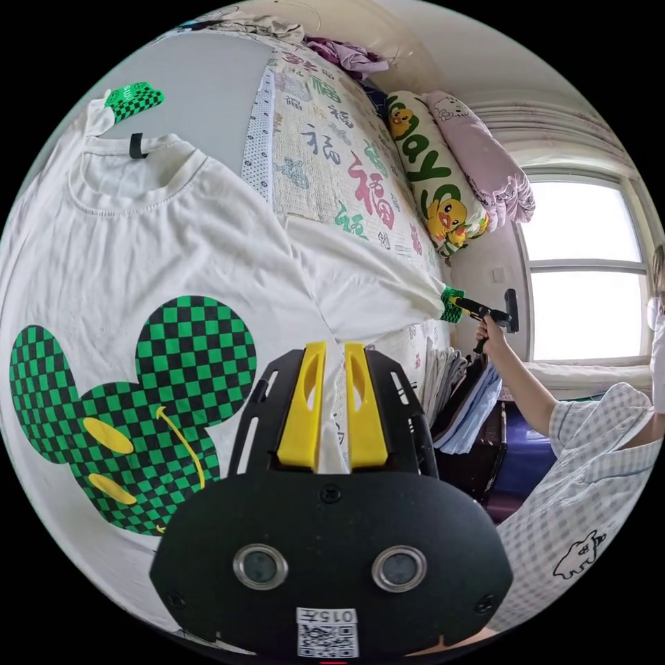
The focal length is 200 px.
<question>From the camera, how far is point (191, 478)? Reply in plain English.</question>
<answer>5.0 inches.</answer>
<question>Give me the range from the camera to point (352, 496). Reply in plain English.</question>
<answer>It's 1.7 inches away.</answer>
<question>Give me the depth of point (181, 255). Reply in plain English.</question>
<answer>About 5.7 inches from the camera.</answer>
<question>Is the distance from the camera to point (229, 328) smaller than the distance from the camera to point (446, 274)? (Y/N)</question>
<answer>Y.</answer>
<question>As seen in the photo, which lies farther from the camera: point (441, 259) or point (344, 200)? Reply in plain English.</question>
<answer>I'd go with point (441, 259).</answer>
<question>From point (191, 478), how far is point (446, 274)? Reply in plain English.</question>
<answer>It comes to 52.8 inches.</answer>
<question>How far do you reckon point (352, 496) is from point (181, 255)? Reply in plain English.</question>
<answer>That's roughly 8.5 inches.</answer>
